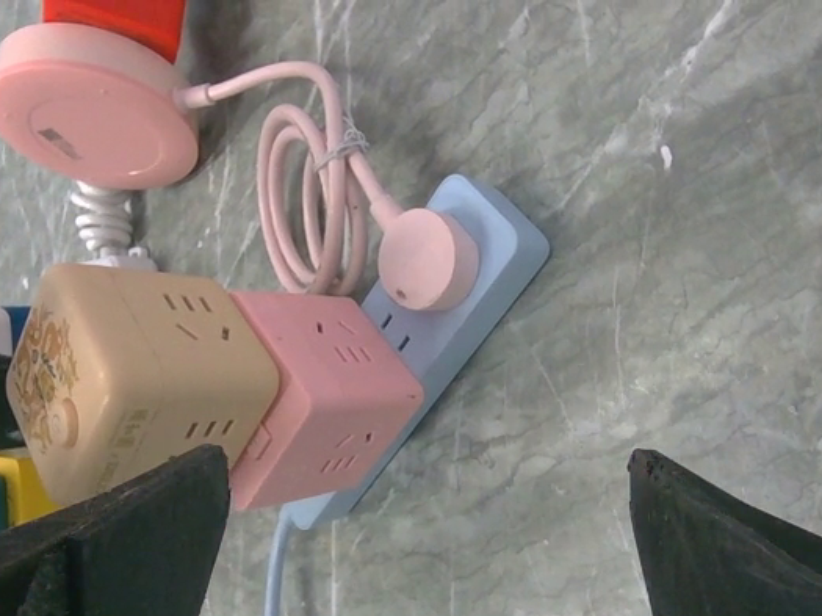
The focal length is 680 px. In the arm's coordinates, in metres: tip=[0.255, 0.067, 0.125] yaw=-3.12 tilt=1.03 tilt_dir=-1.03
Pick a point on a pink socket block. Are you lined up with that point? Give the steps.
Pink socket block: pixel (349, 391)
Spot straight below the gripper: (645, 418)
Gap right in the image: about -0.075 m
Gap up in the image: about 0.011 m
Image right, in the arm's axes = (cos(yaw), sin(yaw)) = (cos(-3.12), sin(-3.12)) = (-1.000, -0.022)
Image up, in the arm's axes = (-sin(yaw), cos(yaw)) = (0.022, -1.000)
Move = gap right * image right + gap up * image up = -0.075 * (-1.000, -0.022) + 0.011 * (0.022, -1.000) = (0.075, -0.009) m
Target = tip + move = (0.255, 0.067) + (0.075, -0.009) = (0.330, 0.058) m
Length of the move = sqrt(0.075^2 + (-0.009)^2) = 0.076 m
Lined up (within 0.02 m)? 0.076 >= 0.02, so no
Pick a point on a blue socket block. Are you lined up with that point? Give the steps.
Blue socket block: pixel (437, 340)
Spot straight below the gripper: (645, 418)
Gap right in the image: about -0.069 m
Gap up in the image: about 0.028 m
Image right, in the arm's axes = (cos(yaw), sin(yaw)) = (cos(-3.12), sin(-3.12)) = (-1.000, -0.022)
Image up, in the arm's axes = (-sin(yaw), cos(yaw)) = (0.022, -1.000)
Move = gap right * image right + gap up * image up = -0.069 * (-1.000, -0.022) + 0.028 * (0.022, -1.000) = (0.070, -0.026) m
Target = tip + move = (0.255, 0.067) + (0.070, -0.026) = (0.325, 0.041) m
Length of the move = sqrt(0.070^2 + (-0.026)^2) = 0.075 m
Lined up (within 0.02 m)? 0.075 >= 0.02, so no
